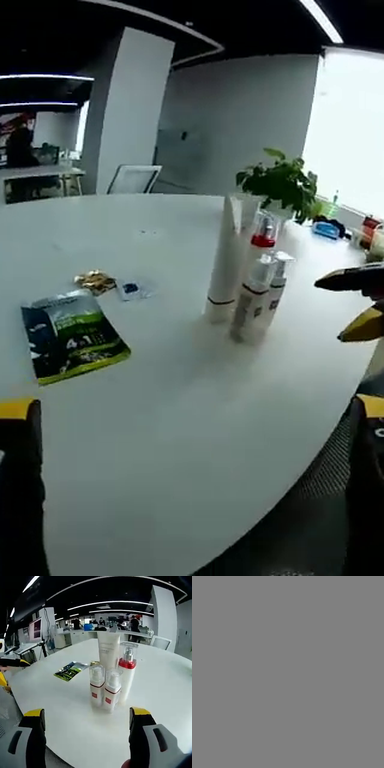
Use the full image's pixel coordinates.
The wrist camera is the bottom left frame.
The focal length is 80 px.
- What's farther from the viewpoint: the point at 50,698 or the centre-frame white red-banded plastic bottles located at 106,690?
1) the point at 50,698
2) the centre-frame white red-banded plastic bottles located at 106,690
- 1) the point at 50,698
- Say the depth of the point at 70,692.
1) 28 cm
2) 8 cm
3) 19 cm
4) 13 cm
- 1) 28 cm
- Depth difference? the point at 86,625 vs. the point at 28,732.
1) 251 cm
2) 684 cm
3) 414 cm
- 1) 251 cm
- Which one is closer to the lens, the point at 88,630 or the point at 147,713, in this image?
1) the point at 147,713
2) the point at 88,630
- 1) the point at 147,713
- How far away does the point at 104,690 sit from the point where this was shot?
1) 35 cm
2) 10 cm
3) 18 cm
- 3) 18 cm
